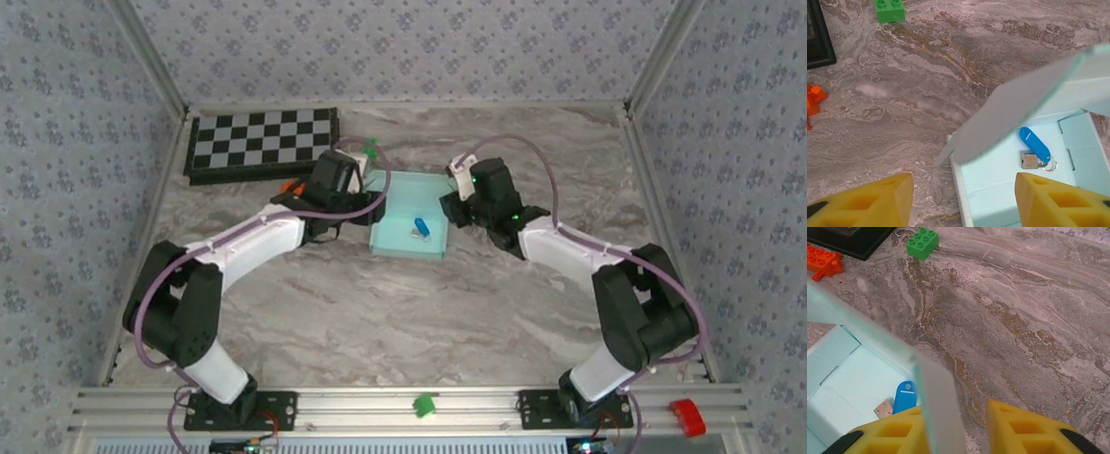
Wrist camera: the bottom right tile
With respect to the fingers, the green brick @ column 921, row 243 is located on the left.
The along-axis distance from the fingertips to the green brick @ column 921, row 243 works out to 0.251m.
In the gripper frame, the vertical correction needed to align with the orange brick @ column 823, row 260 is 0.064m up.
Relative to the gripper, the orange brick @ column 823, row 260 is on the left.
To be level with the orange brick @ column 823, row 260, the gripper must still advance 0.229m.
